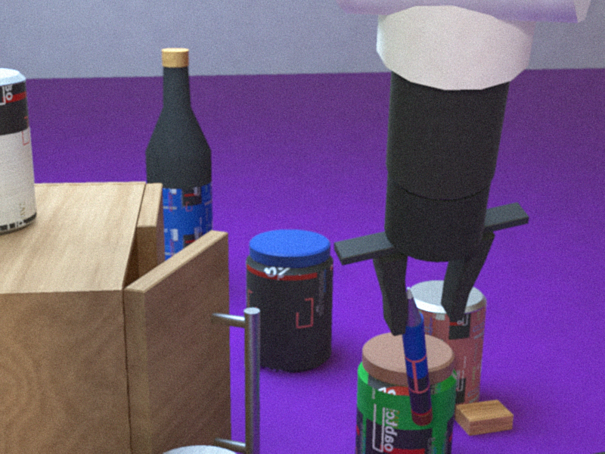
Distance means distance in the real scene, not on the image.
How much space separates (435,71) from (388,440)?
37.0 centimetres

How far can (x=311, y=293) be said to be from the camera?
850 mm

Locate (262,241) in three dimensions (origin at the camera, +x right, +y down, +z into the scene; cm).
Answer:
(-4.1, 1.5, 87.2)

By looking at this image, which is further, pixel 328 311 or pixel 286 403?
pixel 328 311

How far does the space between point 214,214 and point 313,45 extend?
1776mm

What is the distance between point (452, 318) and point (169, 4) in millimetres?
2560

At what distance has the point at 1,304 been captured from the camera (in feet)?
1.67

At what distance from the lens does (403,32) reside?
38.6cm

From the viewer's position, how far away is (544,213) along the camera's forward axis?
143.6 centimetres

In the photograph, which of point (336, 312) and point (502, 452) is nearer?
point (502, 452)

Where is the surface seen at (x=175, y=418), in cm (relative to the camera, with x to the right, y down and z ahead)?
(-8.5, 12.7, 57.6)

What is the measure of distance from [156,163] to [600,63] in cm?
275.6

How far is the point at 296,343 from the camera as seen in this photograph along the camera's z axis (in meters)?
0.86

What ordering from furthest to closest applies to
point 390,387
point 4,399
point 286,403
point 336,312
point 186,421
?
point 336,312 → point 286,403 → point 390,387 → point 186,421 → point 4,399

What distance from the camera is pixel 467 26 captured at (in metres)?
0.37

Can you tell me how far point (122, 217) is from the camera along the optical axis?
65.8cm

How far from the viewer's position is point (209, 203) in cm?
100.9
